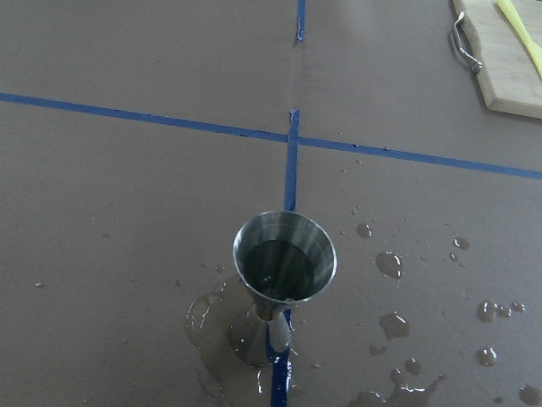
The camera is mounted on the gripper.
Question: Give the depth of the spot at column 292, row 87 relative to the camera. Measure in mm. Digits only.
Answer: 436

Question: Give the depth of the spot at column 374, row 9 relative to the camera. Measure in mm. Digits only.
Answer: 545

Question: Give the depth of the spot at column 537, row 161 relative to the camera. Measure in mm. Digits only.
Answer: 417

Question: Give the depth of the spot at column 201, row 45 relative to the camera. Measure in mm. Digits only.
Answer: 458

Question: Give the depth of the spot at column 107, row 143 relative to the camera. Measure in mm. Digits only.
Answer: 363

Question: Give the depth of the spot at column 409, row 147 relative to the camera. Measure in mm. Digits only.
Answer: 406

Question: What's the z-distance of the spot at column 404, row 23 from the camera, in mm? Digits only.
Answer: 534

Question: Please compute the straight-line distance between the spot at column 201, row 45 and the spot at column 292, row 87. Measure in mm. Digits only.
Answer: 115

